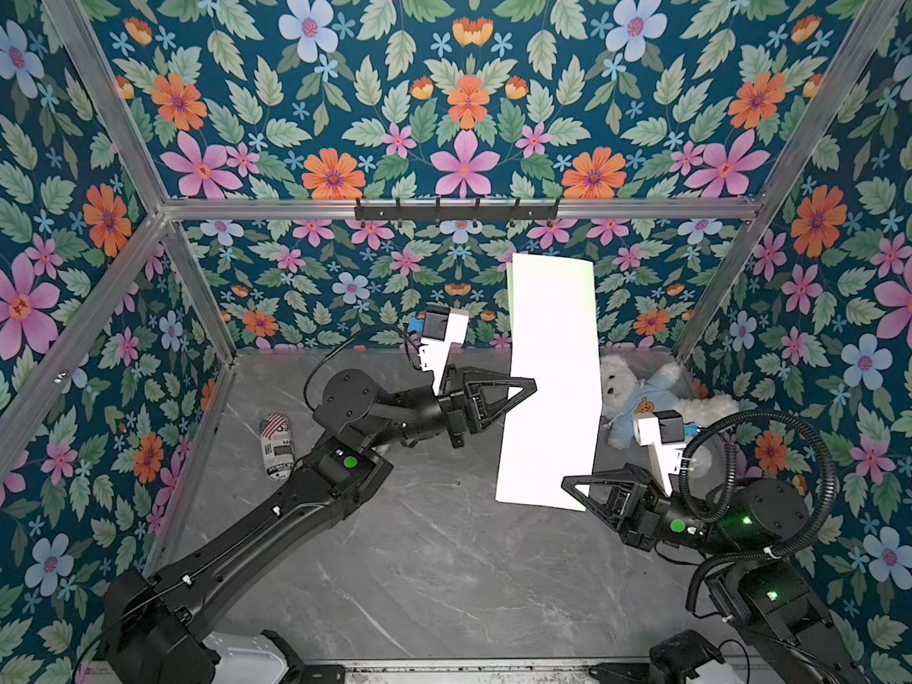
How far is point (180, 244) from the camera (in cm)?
99.5
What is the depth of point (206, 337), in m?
1.178
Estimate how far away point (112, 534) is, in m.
0.849
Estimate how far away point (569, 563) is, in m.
0.881
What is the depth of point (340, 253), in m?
1.047
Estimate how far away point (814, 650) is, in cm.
45.6
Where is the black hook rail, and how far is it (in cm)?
(399, 212), 94.1 cm
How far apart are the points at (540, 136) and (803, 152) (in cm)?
46.8
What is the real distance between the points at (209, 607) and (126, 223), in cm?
77.3
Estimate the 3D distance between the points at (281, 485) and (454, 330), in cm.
24.7
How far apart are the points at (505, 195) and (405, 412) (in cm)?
64.9
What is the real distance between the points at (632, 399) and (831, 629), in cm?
60.0
